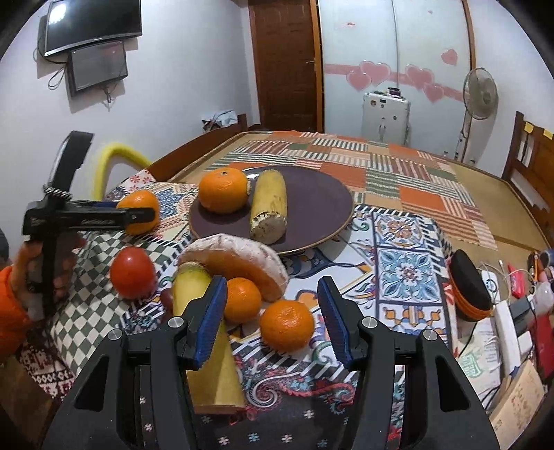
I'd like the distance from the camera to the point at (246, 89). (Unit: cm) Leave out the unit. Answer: 234.6
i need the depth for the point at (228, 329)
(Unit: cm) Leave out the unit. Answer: 15.1
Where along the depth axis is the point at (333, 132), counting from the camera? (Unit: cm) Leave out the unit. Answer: 190.0
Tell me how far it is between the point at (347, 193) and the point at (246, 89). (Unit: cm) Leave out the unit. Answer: 278.8
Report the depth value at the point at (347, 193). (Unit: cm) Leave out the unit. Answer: 24.8
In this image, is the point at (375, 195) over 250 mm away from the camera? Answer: yes
